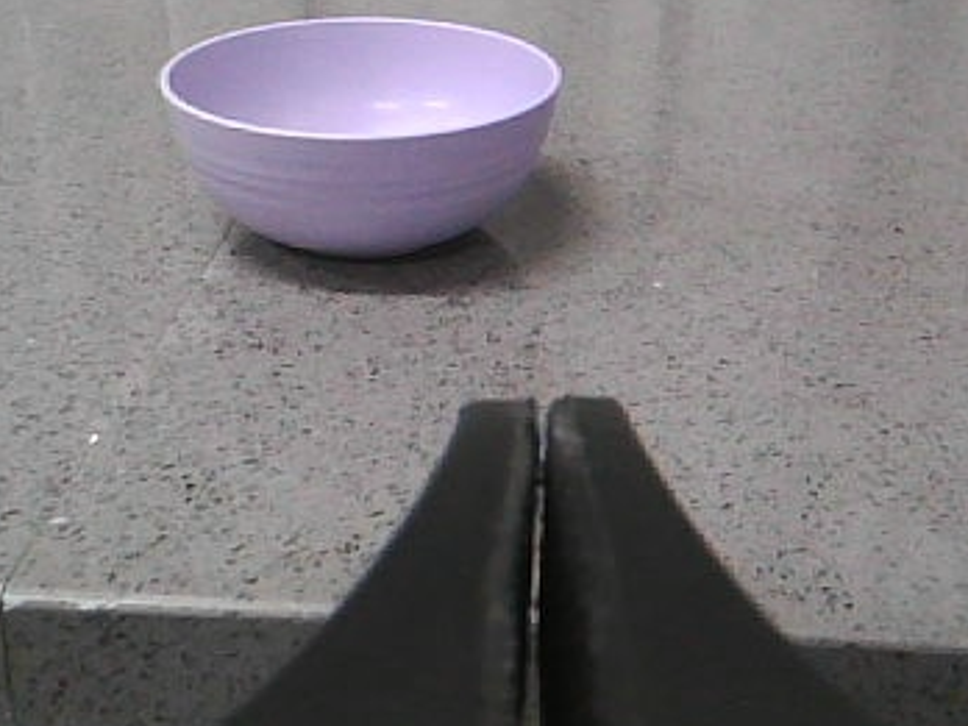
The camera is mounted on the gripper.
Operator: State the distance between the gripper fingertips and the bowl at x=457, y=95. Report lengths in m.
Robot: Approximately 0.402 metres
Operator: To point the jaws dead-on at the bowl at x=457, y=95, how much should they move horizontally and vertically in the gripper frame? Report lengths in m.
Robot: 0.029 metres to the left; 0.092 metres down
